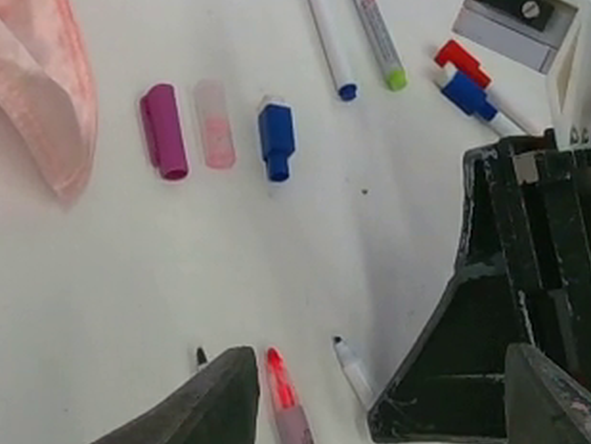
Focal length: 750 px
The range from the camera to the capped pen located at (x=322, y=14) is 398 mm.
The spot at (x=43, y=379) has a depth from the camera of 262 mm.
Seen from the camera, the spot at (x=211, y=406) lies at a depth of 109 mm.
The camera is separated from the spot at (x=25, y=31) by 322 mm.
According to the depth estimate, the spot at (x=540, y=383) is 112 mm from the camera.
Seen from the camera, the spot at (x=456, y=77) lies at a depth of 417 mm.
